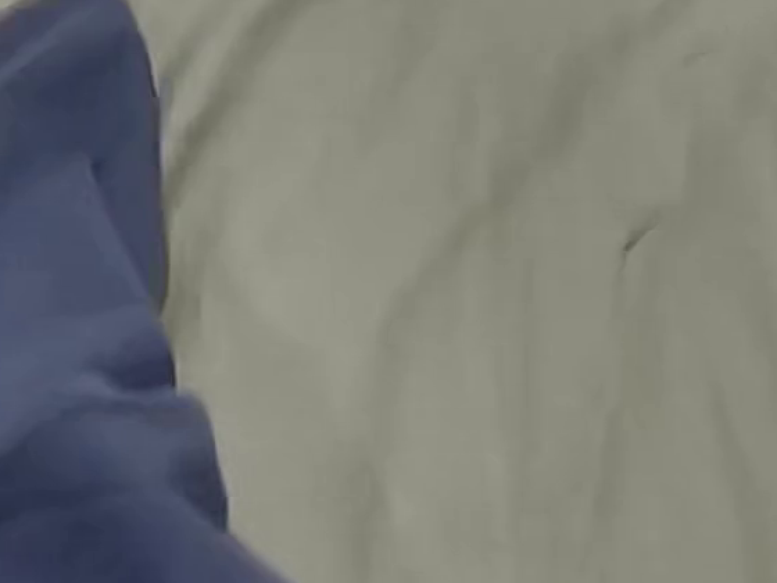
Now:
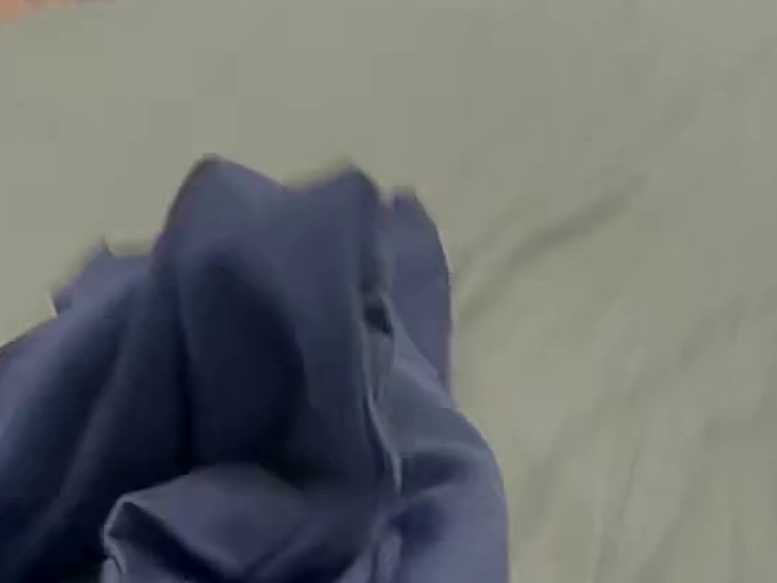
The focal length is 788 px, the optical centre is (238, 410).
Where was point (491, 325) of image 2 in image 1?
[243, 139]
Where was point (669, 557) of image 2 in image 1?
[629, 482]
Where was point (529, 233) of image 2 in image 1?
out of view
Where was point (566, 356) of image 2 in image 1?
[373, 160]
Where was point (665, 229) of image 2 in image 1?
out of view
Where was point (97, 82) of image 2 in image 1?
out of view
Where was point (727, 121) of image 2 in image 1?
out of view
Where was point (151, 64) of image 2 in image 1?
out of view
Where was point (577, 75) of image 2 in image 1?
out of view
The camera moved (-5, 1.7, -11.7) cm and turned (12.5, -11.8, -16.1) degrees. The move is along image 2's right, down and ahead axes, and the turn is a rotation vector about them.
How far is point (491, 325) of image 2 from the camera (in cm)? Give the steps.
Same point in image 1: (243, 139)
Lens distortion: too large to triangulate
Depth ≈ 32.0 cm
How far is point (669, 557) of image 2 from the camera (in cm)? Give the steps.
Same point in image 1: (629, 482)
Lens distortion: too large to triangulate
Depth ≈ 23.0 cm
